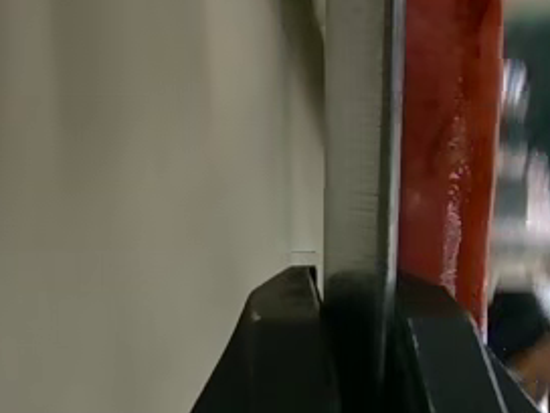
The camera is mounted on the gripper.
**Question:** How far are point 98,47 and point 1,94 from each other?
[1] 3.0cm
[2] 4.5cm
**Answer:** [1]

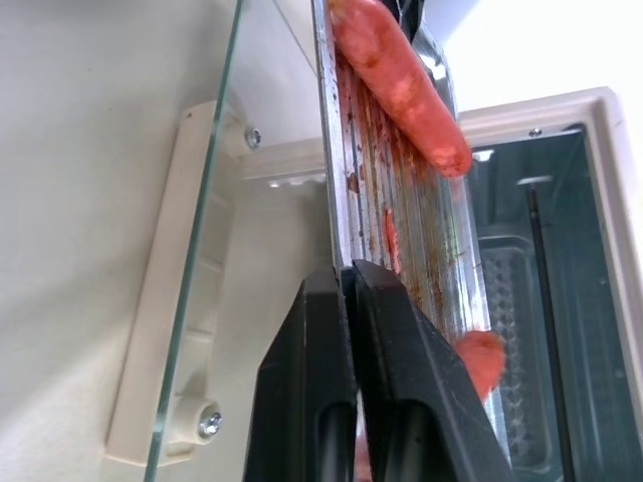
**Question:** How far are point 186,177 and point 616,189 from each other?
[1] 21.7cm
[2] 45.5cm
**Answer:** [1]

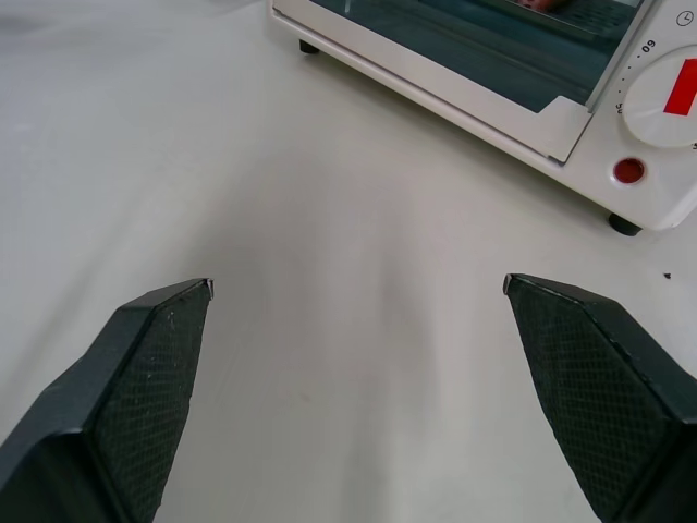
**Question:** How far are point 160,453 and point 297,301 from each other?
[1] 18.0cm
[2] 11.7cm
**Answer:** [2]

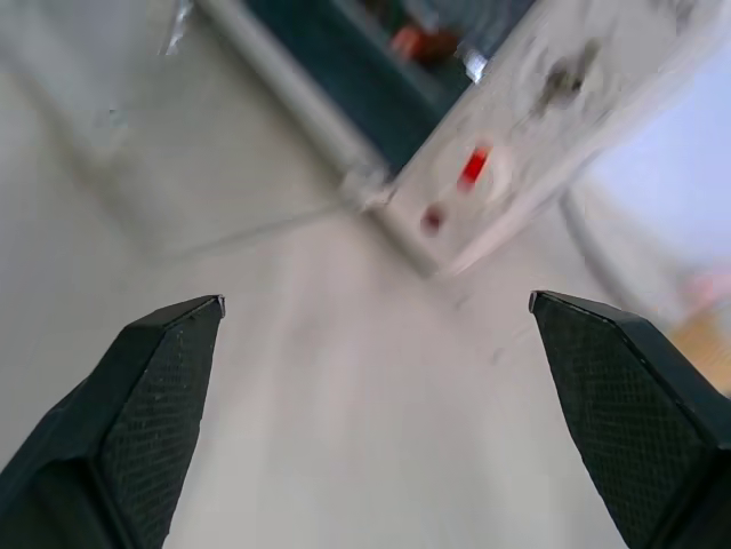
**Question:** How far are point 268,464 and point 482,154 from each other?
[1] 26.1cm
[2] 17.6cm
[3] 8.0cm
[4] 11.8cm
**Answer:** [2]

